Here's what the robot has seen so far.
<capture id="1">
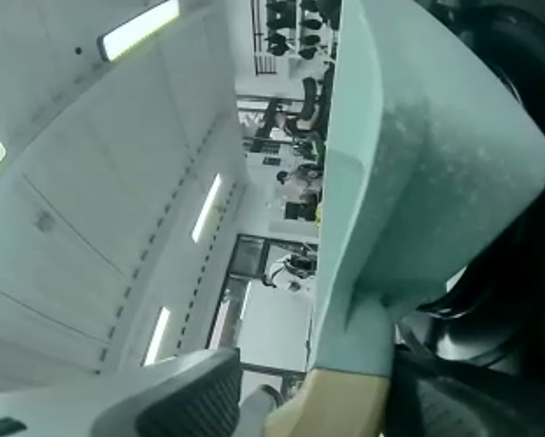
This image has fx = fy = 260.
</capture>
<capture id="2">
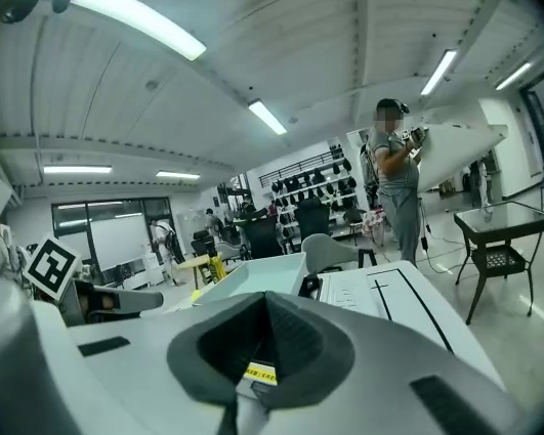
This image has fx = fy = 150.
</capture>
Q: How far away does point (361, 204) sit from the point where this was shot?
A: around 3.06 m
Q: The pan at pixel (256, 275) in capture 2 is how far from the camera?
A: around 0.36 m
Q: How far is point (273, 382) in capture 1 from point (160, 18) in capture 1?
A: around 4.81 m
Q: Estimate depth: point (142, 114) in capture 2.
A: around 1.42 m
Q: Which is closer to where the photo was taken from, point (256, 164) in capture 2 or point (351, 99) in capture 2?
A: point (351, 99) in capture 2
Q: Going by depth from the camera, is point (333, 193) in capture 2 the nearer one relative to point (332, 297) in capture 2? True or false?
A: false
